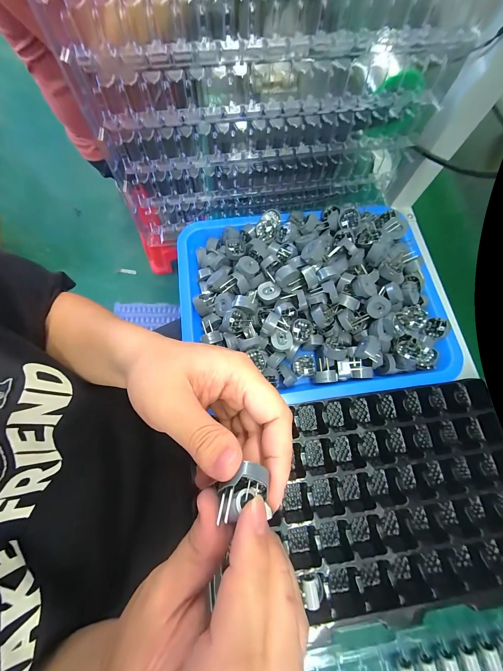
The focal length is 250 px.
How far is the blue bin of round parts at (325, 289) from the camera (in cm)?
31.5
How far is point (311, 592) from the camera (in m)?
0.23
